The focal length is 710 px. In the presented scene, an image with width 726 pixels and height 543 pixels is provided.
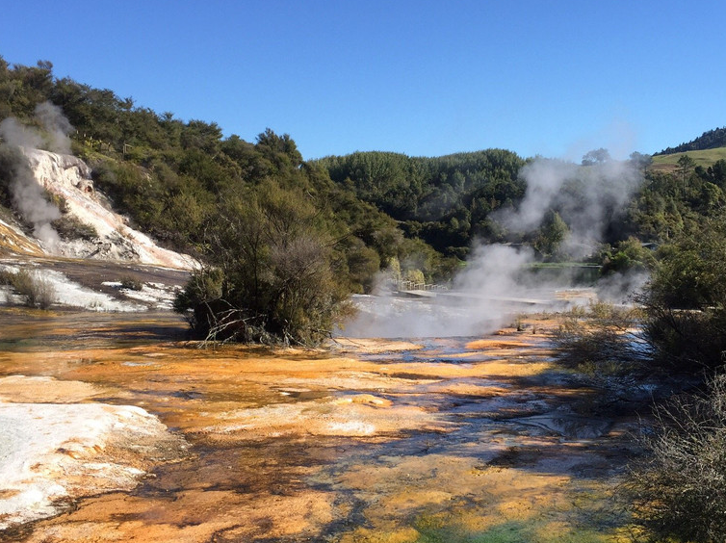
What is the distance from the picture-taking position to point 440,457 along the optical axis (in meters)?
6.49

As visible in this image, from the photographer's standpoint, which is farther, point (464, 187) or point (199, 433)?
point (464, 187)

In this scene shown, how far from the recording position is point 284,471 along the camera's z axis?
6035mm

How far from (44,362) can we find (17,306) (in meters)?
10.3

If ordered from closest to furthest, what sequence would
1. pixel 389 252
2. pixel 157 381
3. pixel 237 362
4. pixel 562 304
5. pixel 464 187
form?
pixel 157 381 → pixel 237 362 → pixel 562 304 → pixel 389 252 → pixel 464 187

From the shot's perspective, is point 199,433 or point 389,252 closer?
point 199,433

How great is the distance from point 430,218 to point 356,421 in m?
50.3

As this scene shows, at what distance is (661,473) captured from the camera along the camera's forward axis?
136 inches

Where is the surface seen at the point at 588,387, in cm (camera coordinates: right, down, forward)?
(331, 170, 1021)

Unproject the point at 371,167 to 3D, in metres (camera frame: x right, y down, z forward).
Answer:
(0.94, -11.35, 77.27)

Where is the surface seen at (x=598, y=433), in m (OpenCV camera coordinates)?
(2.60, 1.79, 7.67)

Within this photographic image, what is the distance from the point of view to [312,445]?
6.89 metres

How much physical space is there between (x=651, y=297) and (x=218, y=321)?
28.1 ft

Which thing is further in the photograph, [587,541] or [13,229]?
[13,229]

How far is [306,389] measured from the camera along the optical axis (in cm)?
976

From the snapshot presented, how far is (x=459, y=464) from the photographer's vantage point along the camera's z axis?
6.26m

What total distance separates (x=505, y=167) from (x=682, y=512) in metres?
66.5

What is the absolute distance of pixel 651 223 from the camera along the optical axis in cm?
3183

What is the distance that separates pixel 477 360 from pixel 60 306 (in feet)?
43.6

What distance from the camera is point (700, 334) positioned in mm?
9003

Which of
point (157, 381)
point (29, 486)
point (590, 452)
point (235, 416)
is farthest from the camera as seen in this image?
point (157, 381)

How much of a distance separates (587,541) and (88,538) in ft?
10.3

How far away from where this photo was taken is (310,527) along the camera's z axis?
4751mm
